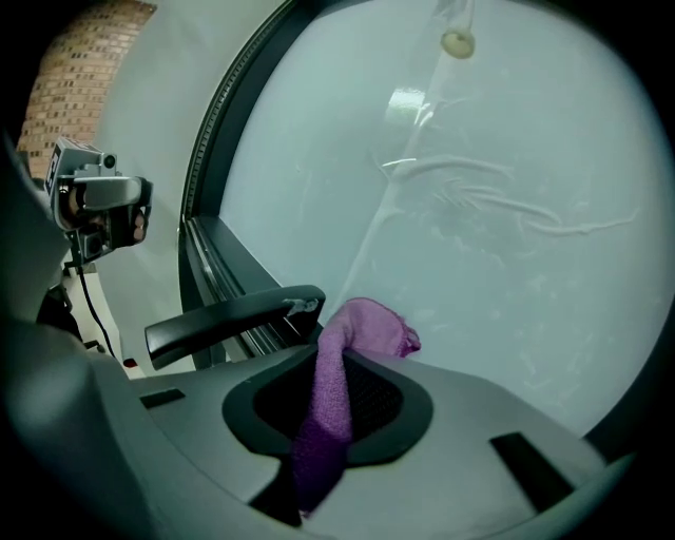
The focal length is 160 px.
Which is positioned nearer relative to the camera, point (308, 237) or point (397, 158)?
point (397, 158)

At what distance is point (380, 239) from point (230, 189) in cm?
36.9

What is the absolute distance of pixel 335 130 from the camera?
15.0 cm

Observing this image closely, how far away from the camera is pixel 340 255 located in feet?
0.537

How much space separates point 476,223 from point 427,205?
0.040 meters

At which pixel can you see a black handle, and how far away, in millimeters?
(228, 316), 75 millimeters

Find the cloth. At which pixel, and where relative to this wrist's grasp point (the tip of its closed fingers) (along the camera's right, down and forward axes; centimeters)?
(338,390), offset (0.7, 2.3, -2.1)

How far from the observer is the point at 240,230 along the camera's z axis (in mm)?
281

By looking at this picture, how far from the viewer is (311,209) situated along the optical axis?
0.178 metres

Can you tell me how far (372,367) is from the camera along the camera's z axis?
7.5cm

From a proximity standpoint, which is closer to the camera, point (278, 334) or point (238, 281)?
point (278, 334)

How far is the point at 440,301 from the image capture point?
0.379ft

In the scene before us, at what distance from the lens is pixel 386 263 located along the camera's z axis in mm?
138

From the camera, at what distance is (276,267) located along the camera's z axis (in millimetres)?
224

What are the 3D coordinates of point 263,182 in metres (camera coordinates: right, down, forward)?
(-0.124, -0.142, 0.231)

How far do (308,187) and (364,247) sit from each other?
104 mm

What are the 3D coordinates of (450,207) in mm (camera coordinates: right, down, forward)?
(87, -47, 104)

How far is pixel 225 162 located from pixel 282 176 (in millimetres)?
243

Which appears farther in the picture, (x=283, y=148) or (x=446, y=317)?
(x=283, y=148)
